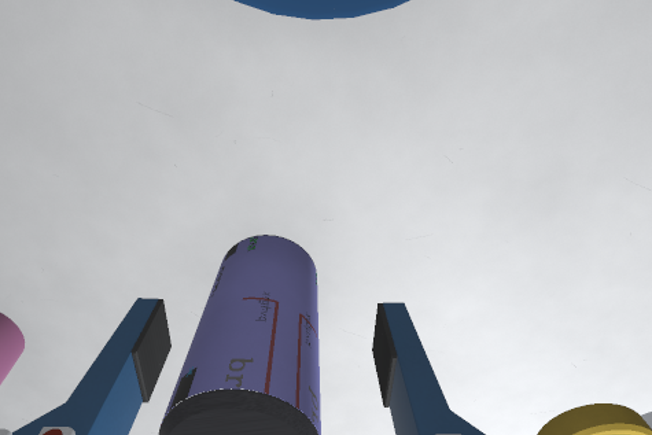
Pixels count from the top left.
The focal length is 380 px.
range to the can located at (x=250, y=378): 14 cm
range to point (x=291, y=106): 21 cm
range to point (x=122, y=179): 23 cm
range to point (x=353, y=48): 20 cm
